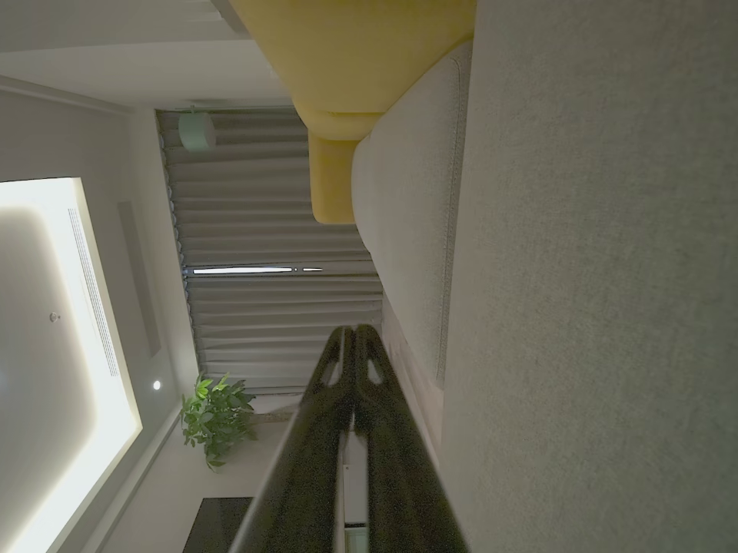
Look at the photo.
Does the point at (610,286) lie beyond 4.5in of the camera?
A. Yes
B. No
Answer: A
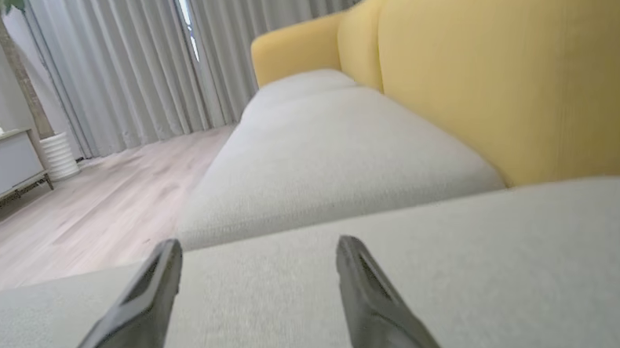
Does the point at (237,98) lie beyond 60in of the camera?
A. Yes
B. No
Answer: A
